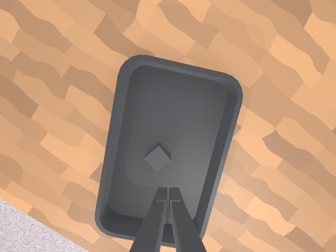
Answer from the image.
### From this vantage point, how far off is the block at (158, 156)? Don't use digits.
Ten inches.

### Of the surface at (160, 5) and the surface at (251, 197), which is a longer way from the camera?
The surface at (251, 197).

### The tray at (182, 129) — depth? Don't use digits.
Ten inches.

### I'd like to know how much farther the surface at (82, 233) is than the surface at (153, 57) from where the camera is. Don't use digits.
Three inches.

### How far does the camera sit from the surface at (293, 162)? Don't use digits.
Eleven inches.

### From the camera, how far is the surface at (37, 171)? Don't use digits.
Eleven inches.

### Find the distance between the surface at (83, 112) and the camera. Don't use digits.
Ten inches.

